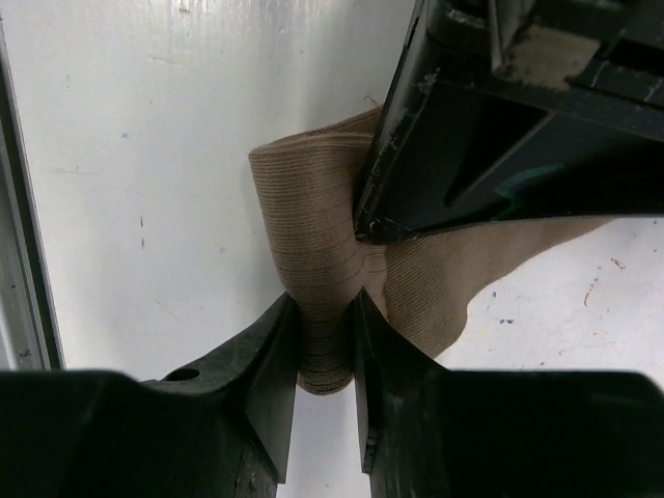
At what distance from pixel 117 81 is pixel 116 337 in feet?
0.31

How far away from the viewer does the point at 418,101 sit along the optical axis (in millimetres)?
73

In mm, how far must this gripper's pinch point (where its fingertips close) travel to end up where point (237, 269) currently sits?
35

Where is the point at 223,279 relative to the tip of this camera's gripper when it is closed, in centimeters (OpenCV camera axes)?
(-3.8, -0.6, 0.3)

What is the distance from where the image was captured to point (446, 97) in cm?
7.3

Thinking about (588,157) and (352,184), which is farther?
(352,184)

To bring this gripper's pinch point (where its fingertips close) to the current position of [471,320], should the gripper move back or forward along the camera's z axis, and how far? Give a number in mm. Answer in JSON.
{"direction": "forward", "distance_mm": 24}

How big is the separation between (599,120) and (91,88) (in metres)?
0.13

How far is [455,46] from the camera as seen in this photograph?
0.06 m

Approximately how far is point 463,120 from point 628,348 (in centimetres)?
17.4

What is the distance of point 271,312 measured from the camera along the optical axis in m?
0.12

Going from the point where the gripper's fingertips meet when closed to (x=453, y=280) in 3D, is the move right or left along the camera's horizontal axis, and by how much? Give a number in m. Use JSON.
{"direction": "right", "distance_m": 0.048}

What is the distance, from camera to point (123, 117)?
0.13m

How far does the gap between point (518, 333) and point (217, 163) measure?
143 mm

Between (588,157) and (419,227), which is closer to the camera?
(588,157)

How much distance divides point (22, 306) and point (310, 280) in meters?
0.11

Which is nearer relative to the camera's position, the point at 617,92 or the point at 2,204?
the point at 617,92

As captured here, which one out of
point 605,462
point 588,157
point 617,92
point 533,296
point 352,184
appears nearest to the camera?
point 605,462

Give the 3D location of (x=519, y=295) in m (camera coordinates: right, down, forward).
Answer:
(0.076, 0.020, 0.172)

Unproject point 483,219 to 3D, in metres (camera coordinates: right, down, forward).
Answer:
(0.040, -0.008, 0.113)

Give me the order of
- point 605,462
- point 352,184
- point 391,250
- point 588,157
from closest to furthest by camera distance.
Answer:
point 605,462
point 588,157
point 352,184
point 391,250

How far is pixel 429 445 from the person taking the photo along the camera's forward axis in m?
0.04

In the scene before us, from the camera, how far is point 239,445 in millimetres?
63

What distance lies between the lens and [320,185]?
0.11m

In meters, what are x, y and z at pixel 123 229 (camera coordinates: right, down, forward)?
(-0.075, -0.006, 0.141)

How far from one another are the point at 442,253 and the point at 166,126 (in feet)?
0.34

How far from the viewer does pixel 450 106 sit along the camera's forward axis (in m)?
0.07
